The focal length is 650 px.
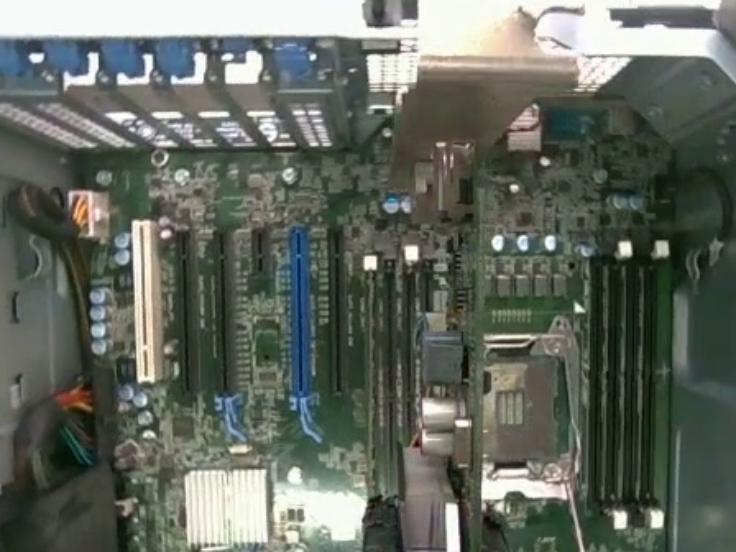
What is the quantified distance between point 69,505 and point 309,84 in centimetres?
21.3

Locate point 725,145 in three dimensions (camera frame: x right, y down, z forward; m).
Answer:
(0.164, -0.060, 0.293)

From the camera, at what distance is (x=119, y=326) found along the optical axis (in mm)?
359

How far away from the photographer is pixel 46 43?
9.39 inches

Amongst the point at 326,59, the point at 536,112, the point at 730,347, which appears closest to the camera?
the point at 326,59

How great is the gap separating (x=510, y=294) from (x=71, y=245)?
235 millimetres

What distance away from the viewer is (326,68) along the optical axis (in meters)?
0.249

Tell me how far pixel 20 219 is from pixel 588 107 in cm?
28.1

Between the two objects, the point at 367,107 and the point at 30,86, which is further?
the point at 367,107

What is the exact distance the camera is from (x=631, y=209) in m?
0.353

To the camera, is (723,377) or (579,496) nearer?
(723,377)

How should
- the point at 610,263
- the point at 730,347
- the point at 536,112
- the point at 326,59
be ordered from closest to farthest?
the point at 326,59 < the point at 730,347 < the point at 536,112 < the point at 610,263

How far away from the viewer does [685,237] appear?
13.34 inches

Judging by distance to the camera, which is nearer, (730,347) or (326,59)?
(326,59)

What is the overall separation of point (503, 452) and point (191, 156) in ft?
0.775

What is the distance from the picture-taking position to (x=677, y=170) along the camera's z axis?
0.349m

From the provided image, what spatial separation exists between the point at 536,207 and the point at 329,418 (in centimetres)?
16.3

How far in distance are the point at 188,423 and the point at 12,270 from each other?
0.118 m

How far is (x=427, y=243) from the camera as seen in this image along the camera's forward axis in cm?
35.5

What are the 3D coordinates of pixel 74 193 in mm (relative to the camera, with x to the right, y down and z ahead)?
(-148, -42, 338)

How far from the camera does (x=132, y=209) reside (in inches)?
14.20

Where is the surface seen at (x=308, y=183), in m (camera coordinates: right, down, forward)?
(-0.032, -0.050, 0.359)

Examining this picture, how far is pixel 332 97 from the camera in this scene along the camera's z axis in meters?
0.259
